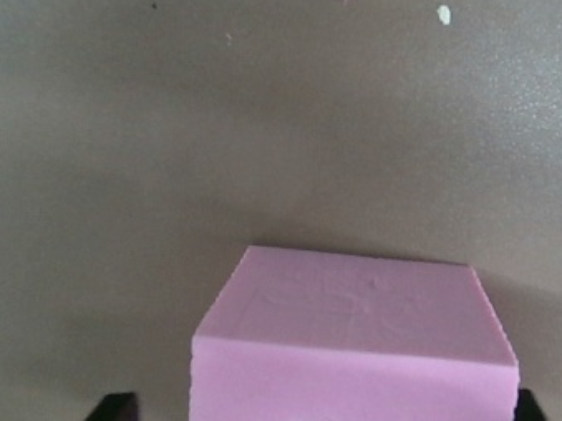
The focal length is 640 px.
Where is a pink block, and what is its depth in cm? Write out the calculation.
Pixel: (355, 380)
Opposite edges: (191, 405), (511, 418)
Span in the image = √((511 − 191)² + (418 − 405)²) = 320 px
Actual span ≈ 6.1 cm
Distance from the camera = focal length × actual span ÷ span in the image = 640 × 6.1 ÷ 320 = 12.2 cm
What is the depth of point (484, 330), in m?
0.14
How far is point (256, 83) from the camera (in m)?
0.17
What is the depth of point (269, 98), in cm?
16.7
